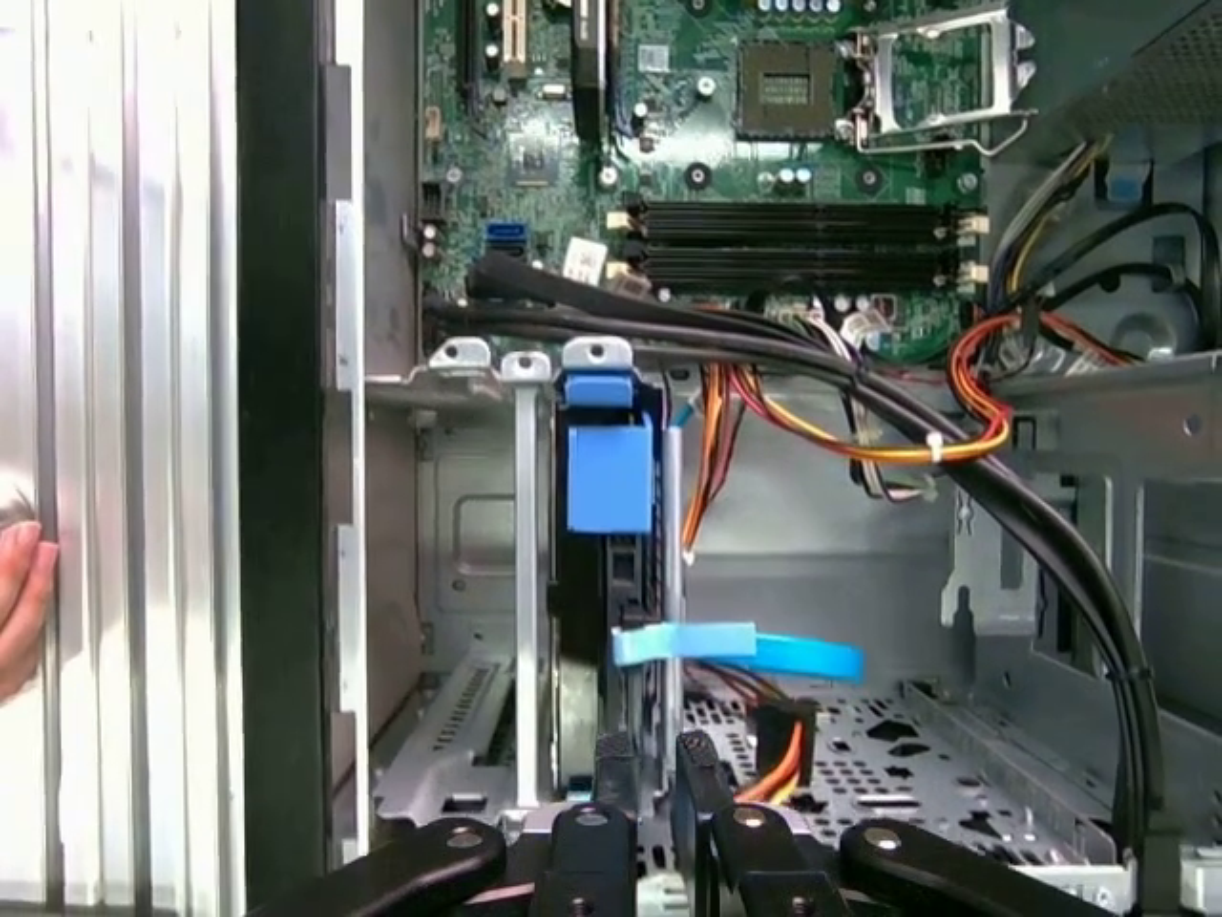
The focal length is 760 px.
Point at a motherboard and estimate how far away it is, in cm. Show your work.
Pixel: (669, 132)
Edge pixels: (422, 181), (980, 181)
Size in the image = 980 - 422 = 558 px
True size ≈ 24.3 cm
Depth = focal length · true size / size in the image = 760 · 24.3 / 558 = 33.1 cm
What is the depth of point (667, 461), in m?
0.200
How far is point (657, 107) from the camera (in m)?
0.327
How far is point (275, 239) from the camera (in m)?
0.169
